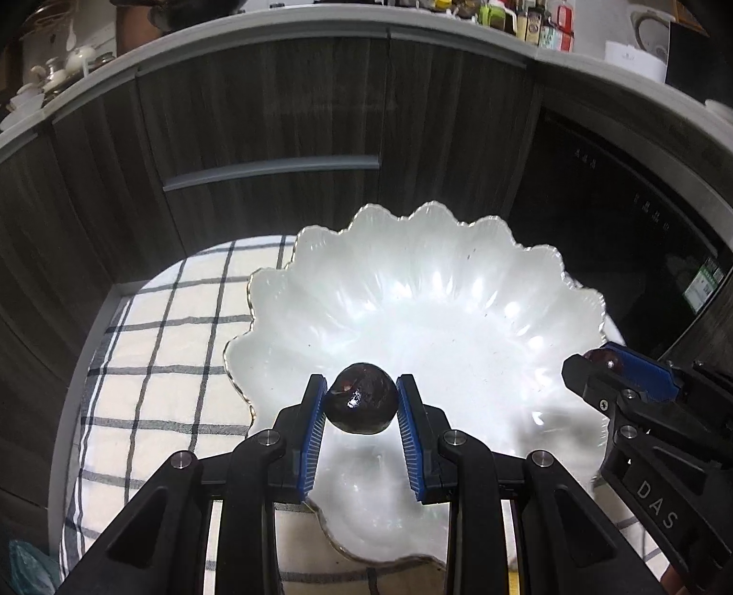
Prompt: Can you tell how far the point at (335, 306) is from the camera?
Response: about 0.245 meters

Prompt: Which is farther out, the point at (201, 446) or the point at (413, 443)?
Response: the point at (201, 446)

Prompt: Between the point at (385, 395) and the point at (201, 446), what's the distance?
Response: about 0.161 meters

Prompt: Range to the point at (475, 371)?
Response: about 0.224 meters

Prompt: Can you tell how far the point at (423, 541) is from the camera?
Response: about 0.110 meters

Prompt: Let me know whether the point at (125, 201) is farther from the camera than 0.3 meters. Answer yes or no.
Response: yes

